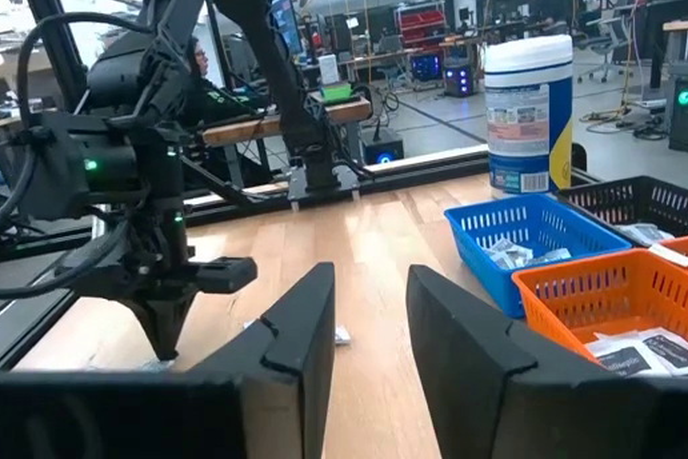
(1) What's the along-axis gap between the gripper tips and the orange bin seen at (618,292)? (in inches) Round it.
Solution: about 9 in
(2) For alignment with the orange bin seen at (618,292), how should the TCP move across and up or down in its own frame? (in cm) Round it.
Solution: right 23 cm, down 13 cm
